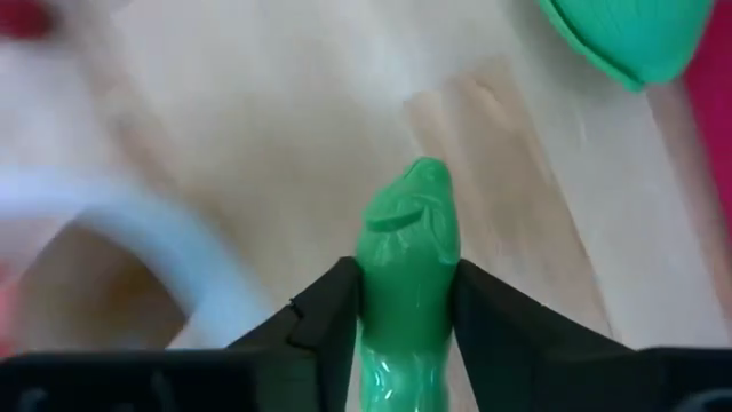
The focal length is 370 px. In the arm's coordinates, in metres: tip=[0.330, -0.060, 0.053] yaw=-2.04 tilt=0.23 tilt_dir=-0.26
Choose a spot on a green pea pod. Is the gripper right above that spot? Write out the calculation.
Green pea pod: pixel (407, 247)
Where the gripper would land: (403, 274)
Error right in the picture ≈ 0.000 m
Error up in the picture ≈ 0.010 m
Picture right, in the arm's axes = (cos(yaw), sin(yaw)) = (cos(-2.04), sin(-2.04)) = (-0.452, -0.892)
Picture up, in the arm's axes = (-sin(yaw), cos(yaw)) = (0.892, -0.452)
Move = error right × picture right + error up × picture up = 0.000 × (-0.452, -0.892) + 0.010 × (0.892, -0.452) = (0.009, -0.005) m
New position = tip + move = (0.330, -0.060) + (0.009, -0.005) = (0.339, -0.065) m
Length of the move = √(0.009² + (-0.005)²) = 0.010 m
Lined up (within 0.02 m)? 0.010 < 0.02, so yes
